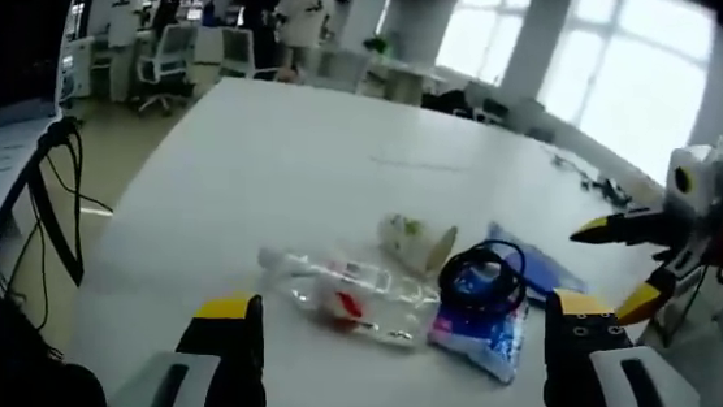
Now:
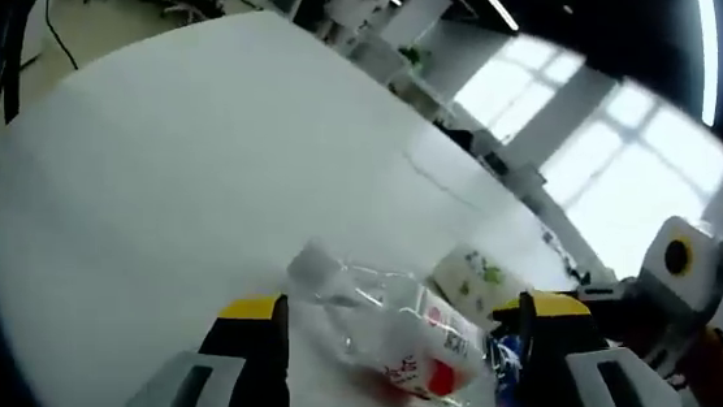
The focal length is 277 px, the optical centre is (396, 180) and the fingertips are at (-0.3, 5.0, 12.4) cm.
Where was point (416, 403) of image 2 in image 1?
[358, 328]
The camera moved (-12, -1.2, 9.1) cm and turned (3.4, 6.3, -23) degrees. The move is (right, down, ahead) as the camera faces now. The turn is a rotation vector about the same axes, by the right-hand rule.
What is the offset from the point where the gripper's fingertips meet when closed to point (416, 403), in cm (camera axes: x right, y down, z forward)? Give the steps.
In image 1: (358, 328)
Lens distortion: too large to triangulate
Depth ≈ 13.3 cm
Right of the camera ≈ 1.3 cm
Down from the camera ≈ 14.2 cm
Offset = (right, down, depth) − fingertips = (1.3, 14.2, 13.3) − (-0.3, 5.0, 12.4) = (1.6, 9.2, 0.9) cm
Would the fingertips close on that exact spot? no
